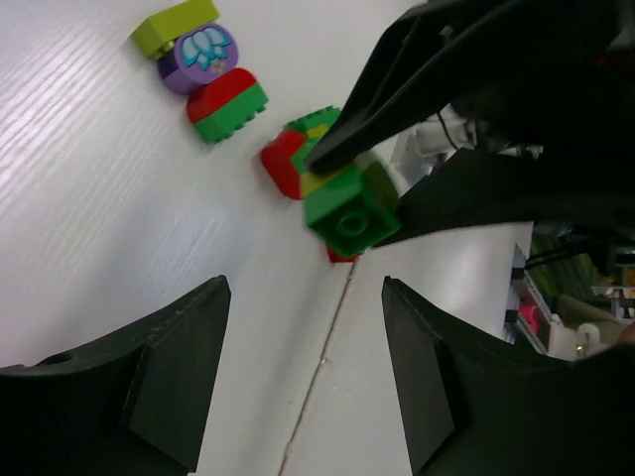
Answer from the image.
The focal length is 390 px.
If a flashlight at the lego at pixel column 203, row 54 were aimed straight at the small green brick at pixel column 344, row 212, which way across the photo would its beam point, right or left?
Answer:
right
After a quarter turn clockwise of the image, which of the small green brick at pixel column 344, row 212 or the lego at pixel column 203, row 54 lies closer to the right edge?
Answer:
the lego
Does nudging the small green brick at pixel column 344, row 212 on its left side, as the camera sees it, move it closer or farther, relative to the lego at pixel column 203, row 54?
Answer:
farther
